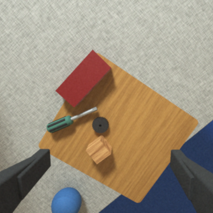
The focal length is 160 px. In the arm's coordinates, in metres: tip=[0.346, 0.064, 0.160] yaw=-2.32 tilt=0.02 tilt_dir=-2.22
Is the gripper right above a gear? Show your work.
Gear: at (99, 127)
Going straight down, the gripper lands at: (115, 107)
Offset right in the image ≈ -0.038 m
Offset up in the image ≈ -0.043 m
Image right, in the arm's axes = (cos(yaw), sin(yaw)) = (cos(-2.32), sin(-2.32)) = (-0.681, -0.732)
Image up, in the arm's axes = (-sin(yaw), cos(yaw)) = (0.732, -0.681)
Move = offset right * image right + offset up * image up = -0.038 * (-0.681, -0.732) + (-0.043) * (0.732, -0.681) = (-0.006, 0.057) m
New position = tip + move = (0.346, 0.064) + (-0.006, 0.057) = (0.340, 0.121) m
Length of the move = sqrt((-0.006)^2 + 0.057^2) = 0.057 m
Lined up (within 0.02 m)? 0.057 >= 0.02, so no
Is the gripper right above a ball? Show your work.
Ball: at (66, 201)
Going straight down, the gripper lands at: (115, 107)
Offset right in the image ≈ -0.105 m
Offset up in the image ≈ -0.197 m
Image right, in the arm's axes = (cos(yaw), sin(yaw)) = (cos(-2.32), sin(-2.32)) = (-0.681, -0.732)
Image up, in the arm's axes = (-sin(yaw), cos(yaw)) = (0.732, -0.681)
Move = offset right * image right + offset up * image up = -0.105 * (-0.681, -0.732) + (-0.197) * (0.732, -0.681) = (-0.073, 0.211) m
New position = tip + move = (0.346, 0.064) + (-0.073, 0.211) = (0.273, 0.275) m
Length of the move = sqrt((-0.073)^2 + 0.211^2) = 0.223 m
Lined up (within 0.02 m)? 0.223 >= 0.02, so no
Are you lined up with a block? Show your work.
Block: at (83, 79)
Going straight down, the gripper lands at: (115, 107)
Offset right in the image ≈ -0.066 m
Offset up in the image ≈ 0.065 m
Image right, in the arm's axes = (cos(yaw), sin(yaw)) = (cos(-2.32), sin(-2.32)) = (-0.681, -0.732)
Image up, in the arm's axes = (-sin(yaw), cos(yaw)) = (0.732, -0.681)
Move = offset right * image right + offset up * image up = -0.066 * (-0.681, -0.732) + 0.065 * (0.732, -0.681) = (0.093, 0.004) m
New position = tip + move = (0.346, 0.064) + (0.093, 0.004) = (0.439, 0.068) m
Length of the move = sqrt(0.093^2 + 0.004^2) = 0.093 m
Lined up (within 0.02 m)? 0.093 >= 0.02, so no
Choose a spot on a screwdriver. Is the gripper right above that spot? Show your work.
Screwdriver: at (66, 121)
Going straight down, the gripper lands at: (115, 107)
Offset right in the image ≈ -0.108 m
Offset up in the image ≈ -0.028 m
Image right, in the arm's axes = (cos(yaw), sin(yaw)) = (cos(-2.32), sin(-2.32)) = (-0.681, -0.732)
Image up, in the arm's axes = (-sin(yaw), cos(yaw)) = (0.732, -0.681)
Move = offset right * image right + offset up * image up = -0.108 * (-0.681, -0.732) + (-0.028) * (0.732, -0.681) = (0.053, 0.098) m
New position = tip + move = (0.346, 0.064) + (0.053, 0.098) = (0.399, 0.162) m
Length of the move = sqrt(0.053^2 + 0.098^2) = 0.111 m
Lined up (within 0.02 m)? 0.111 >= 0.02, so no
